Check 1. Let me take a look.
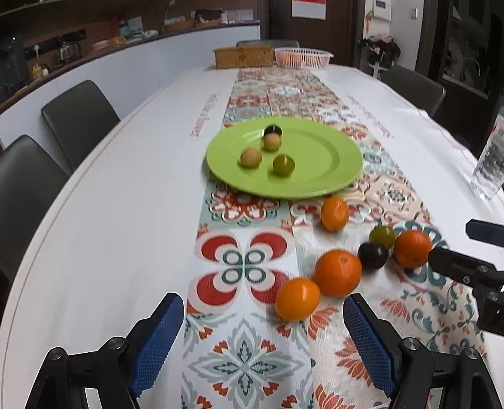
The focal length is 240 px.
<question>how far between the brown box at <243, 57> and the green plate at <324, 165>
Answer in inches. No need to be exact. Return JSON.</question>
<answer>{"answer_in": 33}</answer>
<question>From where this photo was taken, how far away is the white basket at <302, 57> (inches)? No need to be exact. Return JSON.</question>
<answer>{"answer_in": 33}</answer>
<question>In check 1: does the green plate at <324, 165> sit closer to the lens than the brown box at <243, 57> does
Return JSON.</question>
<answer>{"answer": true}</answer>
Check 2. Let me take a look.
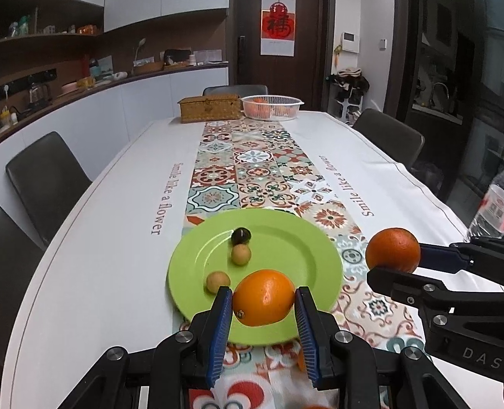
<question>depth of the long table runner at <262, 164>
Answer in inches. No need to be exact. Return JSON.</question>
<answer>{"answer_in": 22}</answer>
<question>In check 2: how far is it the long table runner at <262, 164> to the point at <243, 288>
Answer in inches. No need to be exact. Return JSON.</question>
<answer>{"answer_in": 19}</answer>
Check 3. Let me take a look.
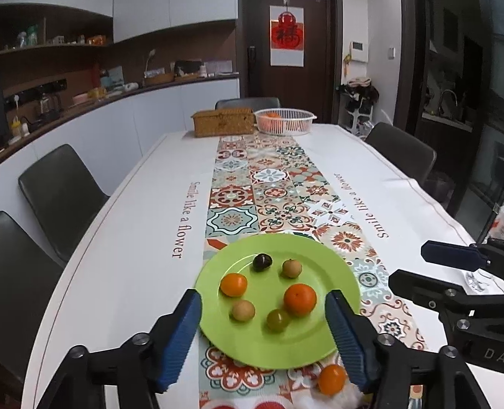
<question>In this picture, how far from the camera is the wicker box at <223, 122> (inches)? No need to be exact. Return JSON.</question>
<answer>{"answer_in": 37}</answer>
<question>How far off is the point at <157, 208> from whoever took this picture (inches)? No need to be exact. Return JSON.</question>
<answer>{"answer_in": 20}</answer>
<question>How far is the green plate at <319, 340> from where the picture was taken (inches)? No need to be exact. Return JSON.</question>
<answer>{"answer_in": 9}</answer>
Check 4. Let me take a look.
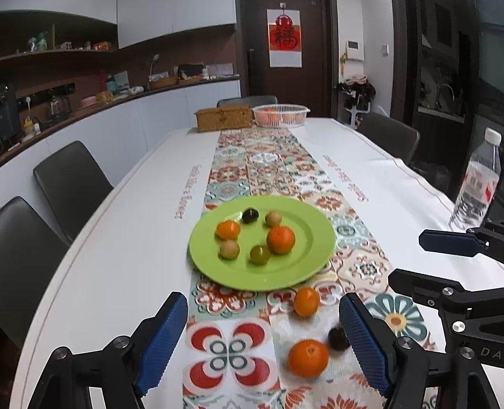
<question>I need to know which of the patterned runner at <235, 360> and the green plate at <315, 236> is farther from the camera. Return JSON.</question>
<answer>{"answer": "green plate"}</answer>
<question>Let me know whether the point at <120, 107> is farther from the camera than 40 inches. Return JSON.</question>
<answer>{"answer": true}</answer>
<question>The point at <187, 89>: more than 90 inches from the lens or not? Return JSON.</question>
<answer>{"answer": false}</answer>
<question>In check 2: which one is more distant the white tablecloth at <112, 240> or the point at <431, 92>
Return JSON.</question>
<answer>{"answer": "point at <431, 92>"}</answer>
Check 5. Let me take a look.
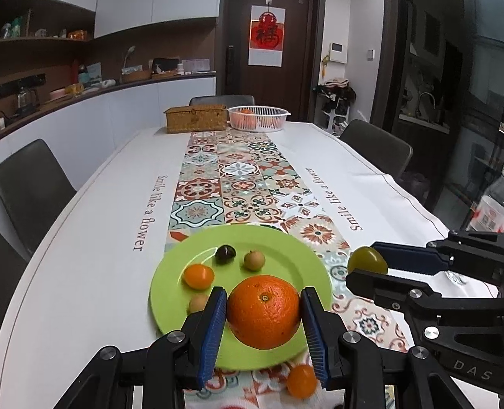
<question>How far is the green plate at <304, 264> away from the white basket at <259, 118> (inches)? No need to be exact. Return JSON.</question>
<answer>{"answer_in": 28}</answer>
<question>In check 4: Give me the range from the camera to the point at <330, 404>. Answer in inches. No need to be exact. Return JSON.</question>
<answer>{"answer_in": 6}</answer>
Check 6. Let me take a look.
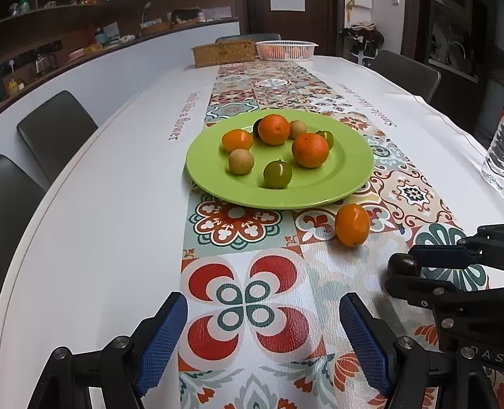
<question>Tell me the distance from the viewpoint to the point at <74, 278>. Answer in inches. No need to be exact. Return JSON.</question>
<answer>{"answer_in": 7}</answer>
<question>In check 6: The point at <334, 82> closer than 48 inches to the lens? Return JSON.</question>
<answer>{"answer": true}</answer>
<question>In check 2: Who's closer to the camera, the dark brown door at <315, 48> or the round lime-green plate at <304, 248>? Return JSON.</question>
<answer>{"answer": "round lime-green plate"}</answer>
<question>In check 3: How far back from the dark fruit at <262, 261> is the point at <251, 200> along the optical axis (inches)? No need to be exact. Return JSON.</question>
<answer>{"answer_in": 7}</answer>
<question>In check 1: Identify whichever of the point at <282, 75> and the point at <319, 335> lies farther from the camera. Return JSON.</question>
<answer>{"answer": "point at <282, 75>"}</answer>
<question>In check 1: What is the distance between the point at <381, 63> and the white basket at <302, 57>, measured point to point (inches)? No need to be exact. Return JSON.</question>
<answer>{"answer_in": 55}</answer>
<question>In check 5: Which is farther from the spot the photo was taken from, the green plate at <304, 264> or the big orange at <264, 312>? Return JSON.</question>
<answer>{"answer": "green plate"}</answer>
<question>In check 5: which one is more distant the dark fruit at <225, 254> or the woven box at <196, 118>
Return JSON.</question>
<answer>{"answer": "woven box"}</answer>
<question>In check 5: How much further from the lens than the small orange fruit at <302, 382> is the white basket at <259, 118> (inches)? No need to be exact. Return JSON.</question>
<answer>{"answer_in": 29}</answer>
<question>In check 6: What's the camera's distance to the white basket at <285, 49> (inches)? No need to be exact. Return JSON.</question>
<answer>{"answer_in": 31}</answer>
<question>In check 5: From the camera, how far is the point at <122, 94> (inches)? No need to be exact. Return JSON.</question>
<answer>{"answer_in": 61}</answer>
